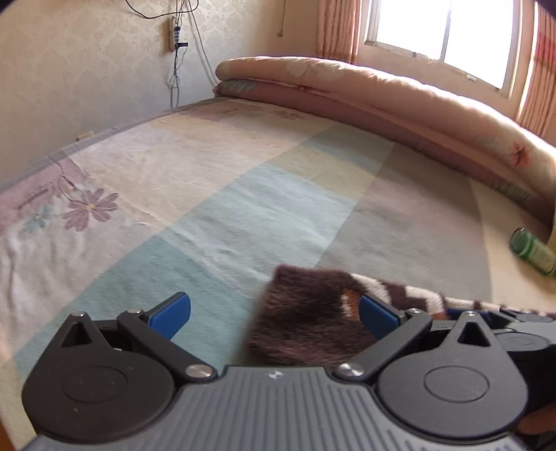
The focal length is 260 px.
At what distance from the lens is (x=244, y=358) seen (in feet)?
0.61

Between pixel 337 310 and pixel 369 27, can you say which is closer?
pixel 337 310

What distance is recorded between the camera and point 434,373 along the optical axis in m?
0.05

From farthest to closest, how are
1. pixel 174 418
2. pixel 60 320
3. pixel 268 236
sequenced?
pixel 268 236 → pixel 60 320 → pixel 174 418

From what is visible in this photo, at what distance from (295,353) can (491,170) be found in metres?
0.69

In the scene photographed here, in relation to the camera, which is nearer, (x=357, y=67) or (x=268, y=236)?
(x=268, y=236)

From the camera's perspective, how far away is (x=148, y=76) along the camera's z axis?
3.443 ft

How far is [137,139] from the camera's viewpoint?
50.2cm

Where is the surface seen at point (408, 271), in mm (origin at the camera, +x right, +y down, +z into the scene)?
(156, 46, 274)

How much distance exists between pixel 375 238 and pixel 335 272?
10.4cm

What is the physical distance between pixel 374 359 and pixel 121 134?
2.252 feet

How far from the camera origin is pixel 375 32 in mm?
1678

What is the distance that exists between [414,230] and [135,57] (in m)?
1.38

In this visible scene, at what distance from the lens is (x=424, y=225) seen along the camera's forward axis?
1.142ft

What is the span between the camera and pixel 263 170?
0.42 metres

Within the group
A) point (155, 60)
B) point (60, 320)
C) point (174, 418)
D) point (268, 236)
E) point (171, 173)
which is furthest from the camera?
point (155, 60)

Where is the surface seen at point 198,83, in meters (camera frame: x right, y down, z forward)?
(-0.474, -0.920, 1.354)

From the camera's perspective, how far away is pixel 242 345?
19.5 cm

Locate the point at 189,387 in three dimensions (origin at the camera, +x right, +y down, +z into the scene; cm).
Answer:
(-2.1, 3.8, 5.2)

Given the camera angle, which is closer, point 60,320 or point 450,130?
point 60,320

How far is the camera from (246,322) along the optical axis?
8.30 inches

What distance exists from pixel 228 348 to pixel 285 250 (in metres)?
0.13

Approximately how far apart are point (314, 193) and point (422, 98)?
463 millimetres
